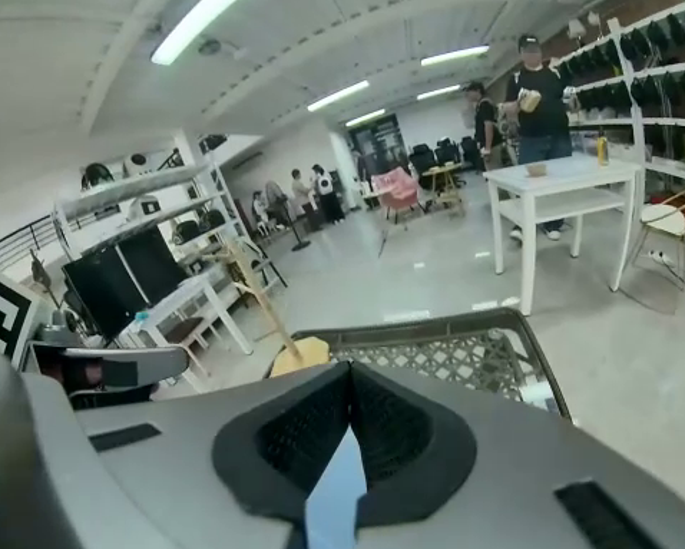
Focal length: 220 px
### What distance is the surface at <403, 156> from the camera at (m)?
5.18

### Looking at this photo, what's the depth of the surface at <454, 126> (m)?
4.65

### Tell me by how much the surface at <208, 144> is farther from the camera than the surface at <294, 283>. Report lengths in m.
1.93

### What distance is the surface at <189, 162> from the camera at (m)?
2.59

